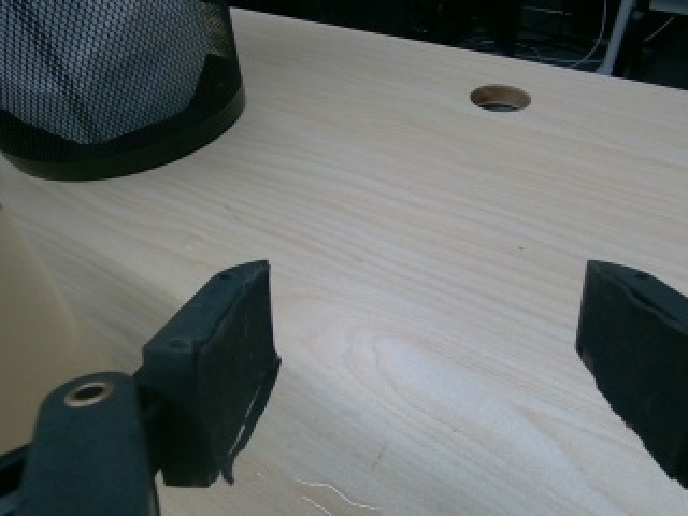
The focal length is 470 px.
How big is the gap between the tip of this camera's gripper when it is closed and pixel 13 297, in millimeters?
98

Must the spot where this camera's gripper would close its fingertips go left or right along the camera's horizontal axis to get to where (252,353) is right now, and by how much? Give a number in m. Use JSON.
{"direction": "left", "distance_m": 0.035}

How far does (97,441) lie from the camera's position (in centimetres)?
5.6

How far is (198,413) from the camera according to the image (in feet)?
0.224

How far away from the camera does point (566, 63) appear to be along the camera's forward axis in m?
1.804

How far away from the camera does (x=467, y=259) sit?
0.821 ft

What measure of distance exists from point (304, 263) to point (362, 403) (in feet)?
0.299

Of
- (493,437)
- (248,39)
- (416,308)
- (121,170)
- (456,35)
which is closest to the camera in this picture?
(493,437)

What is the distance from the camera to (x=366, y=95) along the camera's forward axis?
15.65 inches

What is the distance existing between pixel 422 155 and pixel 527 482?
224 millimetres

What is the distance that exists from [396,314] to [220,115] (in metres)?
0.226

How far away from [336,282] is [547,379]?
0.112 meters

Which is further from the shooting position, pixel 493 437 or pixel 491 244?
pixel 491 244

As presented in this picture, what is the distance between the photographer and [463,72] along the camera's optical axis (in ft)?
1.374

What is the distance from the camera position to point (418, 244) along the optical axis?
26.3cm

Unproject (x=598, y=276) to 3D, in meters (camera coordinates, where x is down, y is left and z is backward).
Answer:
(0.004, -0.051, -0.088)

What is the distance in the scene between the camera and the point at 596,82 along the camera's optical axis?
38.7 cm

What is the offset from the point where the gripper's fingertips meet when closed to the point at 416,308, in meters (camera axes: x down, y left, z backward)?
(0.019, -0.017, -0.118)

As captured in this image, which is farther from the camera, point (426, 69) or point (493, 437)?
point (426, 69)

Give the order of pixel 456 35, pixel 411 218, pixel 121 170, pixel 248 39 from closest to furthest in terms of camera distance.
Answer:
pixel 411 218
pixel 121 170
pixel 248 39
pixel 456 35

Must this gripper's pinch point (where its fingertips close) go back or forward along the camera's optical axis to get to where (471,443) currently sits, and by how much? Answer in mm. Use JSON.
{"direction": "forward", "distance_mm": 68}

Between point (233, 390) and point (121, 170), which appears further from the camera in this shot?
point (121, 170)

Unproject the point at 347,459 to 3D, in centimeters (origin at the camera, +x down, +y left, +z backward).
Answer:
(7.8, -0.2, -18.1)

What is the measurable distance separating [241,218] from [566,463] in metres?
0.217

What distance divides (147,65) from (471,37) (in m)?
2.055

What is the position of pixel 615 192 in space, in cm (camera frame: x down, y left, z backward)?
(-4.1, -17.1, -28.0)

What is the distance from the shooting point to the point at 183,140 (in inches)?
13.64
